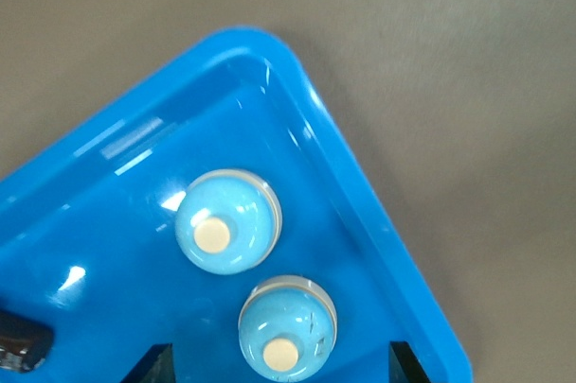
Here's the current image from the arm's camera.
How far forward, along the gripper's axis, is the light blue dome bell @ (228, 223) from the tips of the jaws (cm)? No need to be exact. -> Approximately 4 centimetres.
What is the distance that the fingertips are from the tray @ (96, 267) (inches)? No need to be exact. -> About 6 inches straight-line.
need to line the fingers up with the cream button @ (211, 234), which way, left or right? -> Left.
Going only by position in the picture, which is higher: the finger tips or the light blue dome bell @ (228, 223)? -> In the picture, the light blue dome bell @ (228, 223) appears higher than the finger tips.
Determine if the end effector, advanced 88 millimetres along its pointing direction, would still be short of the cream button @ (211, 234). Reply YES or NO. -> NO
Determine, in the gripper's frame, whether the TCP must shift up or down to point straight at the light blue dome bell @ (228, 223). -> The gripper should go up.
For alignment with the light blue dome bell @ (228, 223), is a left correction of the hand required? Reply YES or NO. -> YES
